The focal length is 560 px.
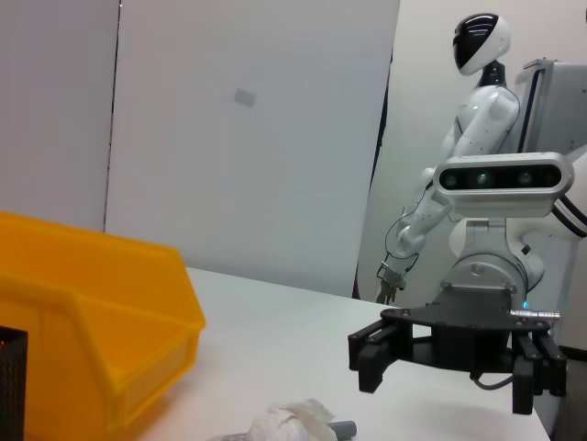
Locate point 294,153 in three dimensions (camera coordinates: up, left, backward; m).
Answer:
(0.104, -0.011, -0.839)

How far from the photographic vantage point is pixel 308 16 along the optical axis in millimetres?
802

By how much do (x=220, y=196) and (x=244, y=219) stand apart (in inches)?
2.01

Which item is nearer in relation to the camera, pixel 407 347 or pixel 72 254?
pixel 407 347

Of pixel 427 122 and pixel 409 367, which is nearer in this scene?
pixel 409 367

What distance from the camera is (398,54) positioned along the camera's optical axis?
2.555m

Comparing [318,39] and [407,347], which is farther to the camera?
[318,39]

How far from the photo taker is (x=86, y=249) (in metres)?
0.501

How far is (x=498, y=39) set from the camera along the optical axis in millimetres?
1953

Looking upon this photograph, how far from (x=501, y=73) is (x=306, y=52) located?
143.2 cm

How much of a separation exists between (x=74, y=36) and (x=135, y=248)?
1.254 ft

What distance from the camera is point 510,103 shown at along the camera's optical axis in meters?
1.846

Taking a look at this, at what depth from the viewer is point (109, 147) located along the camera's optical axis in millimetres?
869

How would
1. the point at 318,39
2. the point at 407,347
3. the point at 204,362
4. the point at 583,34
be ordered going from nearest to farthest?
1. the point at 407,347
2. the point at 204,362
3. the point at 318,39
4. the point at 583,34

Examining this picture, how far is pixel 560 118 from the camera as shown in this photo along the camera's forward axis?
186.3 cm

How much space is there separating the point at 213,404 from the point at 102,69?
1.774 ft

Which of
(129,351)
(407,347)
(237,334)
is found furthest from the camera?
(237,334)

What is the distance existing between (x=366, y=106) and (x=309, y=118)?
85mm

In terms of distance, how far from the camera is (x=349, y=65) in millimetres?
808

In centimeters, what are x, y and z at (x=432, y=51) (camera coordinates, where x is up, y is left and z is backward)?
(76.9, -65.1, -253.0)

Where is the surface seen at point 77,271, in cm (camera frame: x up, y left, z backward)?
(-4.3, 18.9, -50.6)

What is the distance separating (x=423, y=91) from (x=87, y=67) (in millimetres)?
2041

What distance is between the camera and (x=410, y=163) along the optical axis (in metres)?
2.629
